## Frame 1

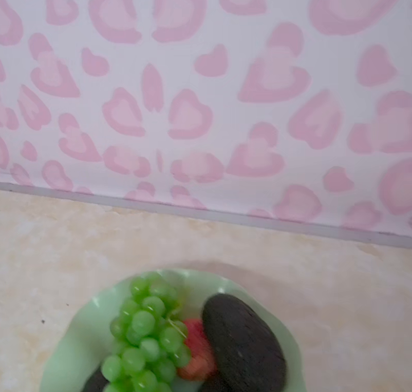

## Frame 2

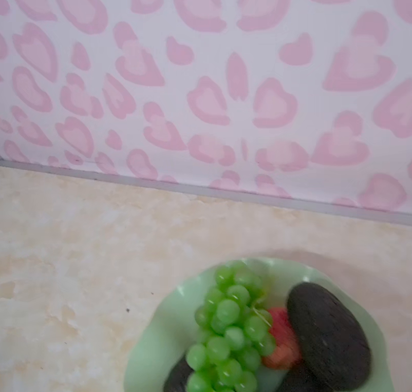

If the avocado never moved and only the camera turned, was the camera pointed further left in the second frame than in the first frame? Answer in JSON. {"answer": "yes"}
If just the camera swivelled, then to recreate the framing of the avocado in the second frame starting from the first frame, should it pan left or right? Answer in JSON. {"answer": "left"}
